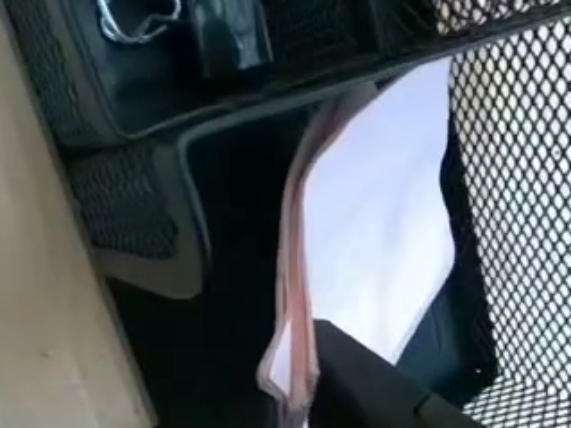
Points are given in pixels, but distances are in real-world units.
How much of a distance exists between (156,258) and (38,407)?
4.6cm

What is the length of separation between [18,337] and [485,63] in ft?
0.49

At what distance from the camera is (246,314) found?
0.14 meters

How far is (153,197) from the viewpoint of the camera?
0.287 ft

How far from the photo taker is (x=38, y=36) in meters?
0.10

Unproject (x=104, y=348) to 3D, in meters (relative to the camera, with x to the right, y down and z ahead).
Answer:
(-0.039, 0.029, 0.120)

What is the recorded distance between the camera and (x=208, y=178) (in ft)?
0.44

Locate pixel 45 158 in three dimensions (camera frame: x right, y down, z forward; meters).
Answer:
(-0.047, -0.011, 0.111)

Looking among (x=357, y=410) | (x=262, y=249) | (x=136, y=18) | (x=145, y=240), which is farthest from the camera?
(x=262, y=249)

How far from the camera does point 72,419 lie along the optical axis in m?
0.12

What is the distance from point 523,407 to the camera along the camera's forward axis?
19.0 centimetres

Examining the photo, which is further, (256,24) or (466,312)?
(466,312)

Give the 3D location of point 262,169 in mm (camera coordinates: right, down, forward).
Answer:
(-6, -11, 142)

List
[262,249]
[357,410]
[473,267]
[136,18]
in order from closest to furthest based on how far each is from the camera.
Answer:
[357,410], [136,18], [262,249], [473,267]

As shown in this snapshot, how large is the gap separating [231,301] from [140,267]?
42 mm

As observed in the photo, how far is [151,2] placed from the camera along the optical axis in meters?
0.12

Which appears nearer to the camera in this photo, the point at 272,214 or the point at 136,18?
the point at 136,18

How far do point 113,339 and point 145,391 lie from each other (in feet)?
0.05

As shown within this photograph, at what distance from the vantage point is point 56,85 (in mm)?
99

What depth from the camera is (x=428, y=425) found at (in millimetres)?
65

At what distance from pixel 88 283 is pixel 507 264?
13.5 centimetres

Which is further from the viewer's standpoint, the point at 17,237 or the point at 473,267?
the point at 473,267

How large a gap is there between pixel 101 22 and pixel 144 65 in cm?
1.2
